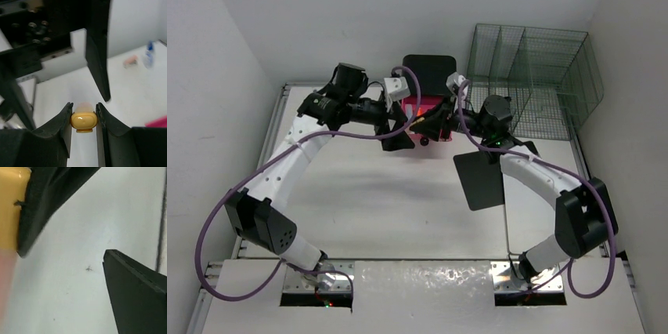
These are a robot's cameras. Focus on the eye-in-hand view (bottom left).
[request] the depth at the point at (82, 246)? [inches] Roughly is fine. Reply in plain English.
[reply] The estimated depth of the point at (82, 246) from the camera is 19 inches.
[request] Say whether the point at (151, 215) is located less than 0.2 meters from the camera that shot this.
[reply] No
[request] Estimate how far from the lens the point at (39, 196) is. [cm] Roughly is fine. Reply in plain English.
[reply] From the viewpoint of this photo, the point at (39, 196) is 12 centimeters away.
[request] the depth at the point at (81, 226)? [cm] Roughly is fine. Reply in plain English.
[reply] The point at (81, 226) sits 48 centimeters from the camera.
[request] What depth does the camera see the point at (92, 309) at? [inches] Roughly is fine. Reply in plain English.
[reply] The point at (92, 309) sits 18 inches from the camera.
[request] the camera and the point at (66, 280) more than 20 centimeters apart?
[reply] Yes
